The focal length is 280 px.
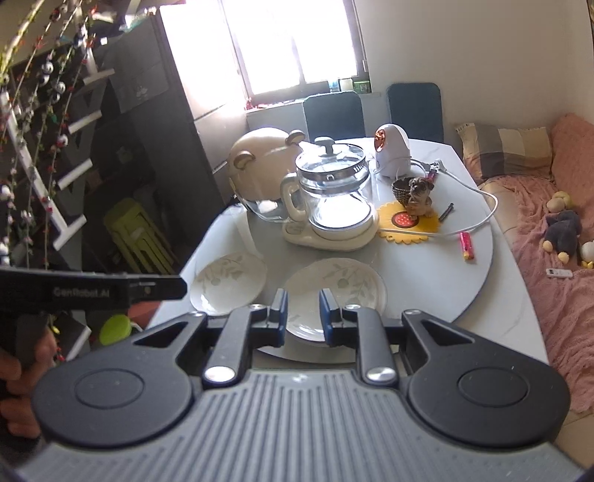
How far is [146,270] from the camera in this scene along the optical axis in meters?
1.65

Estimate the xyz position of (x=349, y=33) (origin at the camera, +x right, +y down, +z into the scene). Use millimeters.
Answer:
(319, -1279, 1457)

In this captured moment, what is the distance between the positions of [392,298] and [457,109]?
61.78 inches

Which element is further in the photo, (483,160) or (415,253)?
(483,160)

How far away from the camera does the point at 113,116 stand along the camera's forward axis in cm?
158.4

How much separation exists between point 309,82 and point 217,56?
26.22 inches

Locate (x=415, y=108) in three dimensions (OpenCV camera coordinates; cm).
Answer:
(72.1, -75.3, 149.8)

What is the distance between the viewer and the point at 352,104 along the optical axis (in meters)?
1.47

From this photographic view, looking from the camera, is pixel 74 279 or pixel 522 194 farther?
pixel 522 194

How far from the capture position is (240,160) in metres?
0.69

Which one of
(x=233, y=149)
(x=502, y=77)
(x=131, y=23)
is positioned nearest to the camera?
(x=233, y=149)

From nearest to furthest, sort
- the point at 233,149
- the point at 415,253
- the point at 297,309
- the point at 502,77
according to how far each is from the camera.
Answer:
the point at 297,309 < the point at 415,253 < the point at 233,149 < the point at 502,77

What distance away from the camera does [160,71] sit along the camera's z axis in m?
1.22

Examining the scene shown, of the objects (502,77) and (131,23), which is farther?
(502,77)

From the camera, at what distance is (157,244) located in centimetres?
169.4

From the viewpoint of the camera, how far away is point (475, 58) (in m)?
1.20

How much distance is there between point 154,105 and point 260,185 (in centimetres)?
120.9

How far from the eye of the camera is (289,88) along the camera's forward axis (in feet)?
5.85

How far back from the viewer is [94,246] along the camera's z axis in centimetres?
172.5

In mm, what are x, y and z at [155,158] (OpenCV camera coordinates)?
(-992, -483, 1663)

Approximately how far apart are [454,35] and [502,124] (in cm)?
67.0

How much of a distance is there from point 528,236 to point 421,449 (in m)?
1.35

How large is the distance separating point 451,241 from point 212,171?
138.2 centimetres
